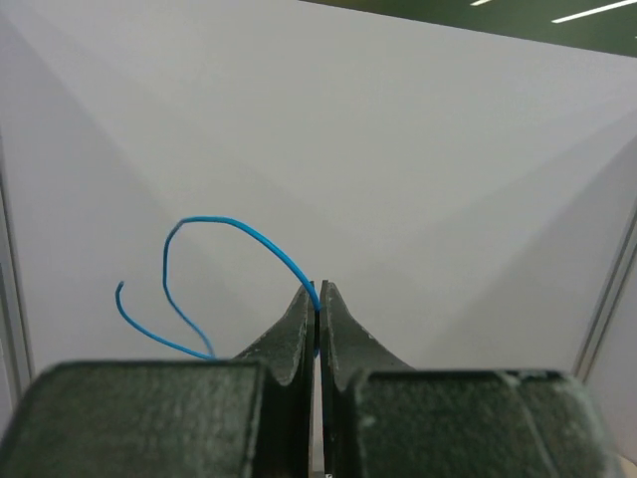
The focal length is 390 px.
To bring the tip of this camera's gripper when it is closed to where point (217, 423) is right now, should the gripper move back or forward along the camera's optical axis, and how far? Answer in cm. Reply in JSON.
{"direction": "back", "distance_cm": 11.9}

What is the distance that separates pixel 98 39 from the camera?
1.840 ft

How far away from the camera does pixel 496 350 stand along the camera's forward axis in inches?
35.04

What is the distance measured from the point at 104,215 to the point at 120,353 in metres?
0.274

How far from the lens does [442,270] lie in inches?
31.32

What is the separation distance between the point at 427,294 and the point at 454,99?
0.382m

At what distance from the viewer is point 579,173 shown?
76.8 cm

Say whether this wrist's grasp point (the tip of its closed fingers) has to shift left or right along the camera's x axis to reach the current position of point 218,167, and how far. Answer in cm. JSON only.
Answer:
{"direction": "left", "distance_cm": 17.6}

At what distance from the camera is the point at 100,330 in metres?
0.719

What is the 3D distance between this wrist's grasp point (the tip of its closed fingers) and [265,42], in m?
0.561

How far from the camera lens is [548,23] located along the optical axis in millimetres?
2572

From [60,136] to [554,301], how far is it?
39.84 inches

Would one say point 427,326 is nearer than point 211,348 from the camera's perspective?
No

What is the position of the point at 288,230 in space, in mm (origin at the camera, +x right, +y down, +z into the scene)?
(-66, -19, 713)

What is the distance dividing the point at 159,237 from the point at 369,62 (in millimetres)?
463

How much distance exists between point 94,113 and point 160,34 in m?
0.159

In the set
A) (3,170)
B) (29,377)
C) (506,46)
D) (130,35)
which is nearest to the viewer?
(130,35)

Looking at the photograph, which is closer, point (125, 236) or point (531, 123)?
point (125, 236)

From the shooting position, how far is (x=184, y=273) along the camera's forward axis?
70.8 cm

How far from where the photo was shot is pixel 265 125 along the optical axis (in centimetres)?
64.3

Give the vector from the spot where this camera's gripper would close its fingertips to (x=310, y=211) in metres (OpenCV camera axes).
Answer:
(-0.024, -0.071, 0.558)

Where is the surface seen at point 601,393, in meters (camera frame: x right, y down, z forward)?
(0.641, 0.354, 0.890)

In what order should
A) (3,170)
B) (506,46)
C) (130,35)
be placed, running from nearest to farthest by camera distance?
(130,35) → (3,170) → (506,46)

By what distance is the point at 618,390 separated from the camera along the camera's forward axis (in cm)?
85.5

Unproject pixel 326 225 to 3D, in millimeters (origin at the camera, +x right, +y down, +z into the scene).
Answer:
(5, -28, 722)

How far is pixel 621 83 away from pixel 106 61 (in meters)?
0.886

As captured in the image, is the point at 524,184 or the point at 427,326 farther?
the point at 427,326
